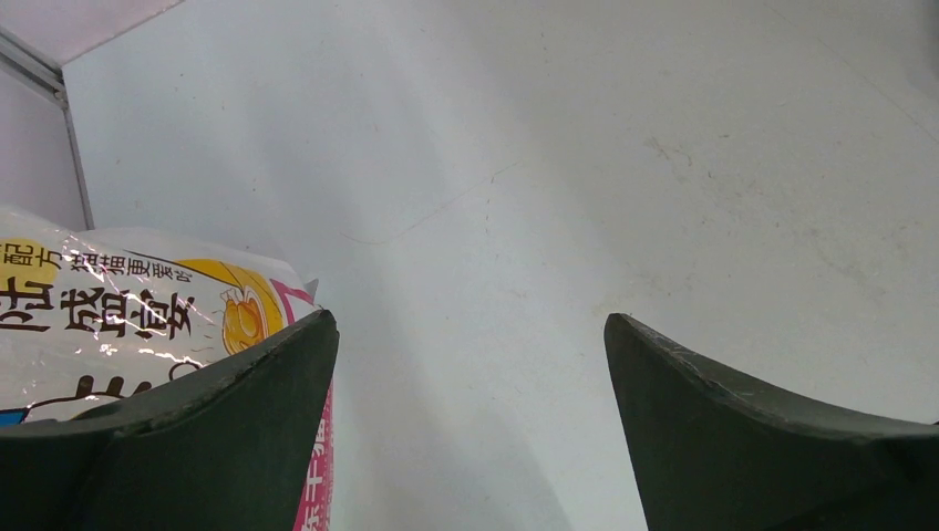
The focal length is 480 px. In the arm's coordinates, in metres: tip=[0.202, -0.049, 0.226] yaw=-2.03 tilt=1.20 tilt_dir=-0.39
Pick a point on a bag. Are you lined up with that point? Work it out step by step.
Bag: pixel (99, 321)
Where the gripper would land if it went straight down: (521, 379)
Offset right in the picture ≈ -0.183 m
Offset up in the picture ≈ 0.016 m
Picture right, in the arm's axes = (cos(yaw), sin(yaw)) = (cos(-2.03), sin(-2.03)) = (-0.443, -0.896)
Picture up, in the arm's axes = (-sin(yaw), cos(yaw)) = (0.896, -0.443)
Move = offset right × picture right + offset up × picture up = -0.183 × (-0.443, -0.896) + 0.016 × (0.896, -0.443) = (0.095, 0.157) m
Target = tip + move = (0.202, -0.049) + (0.095, 0.157) = (0.297, 0.108) m
Length of the move = √(0.095² + 0.157²) = 0.184 m
Lined up (within 0.02 m)? 0.184 ≥ 0.02, so no
